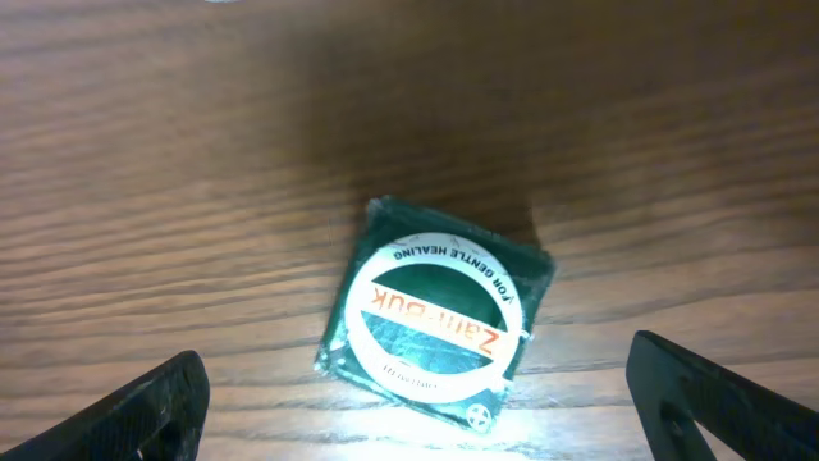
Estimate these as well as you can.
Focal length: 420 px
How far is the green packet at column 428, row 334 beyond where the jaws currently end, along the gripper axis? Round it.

3 centimeters along the approach axis.

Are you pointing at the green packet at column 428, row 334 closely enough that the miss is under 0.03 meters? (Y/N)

Y

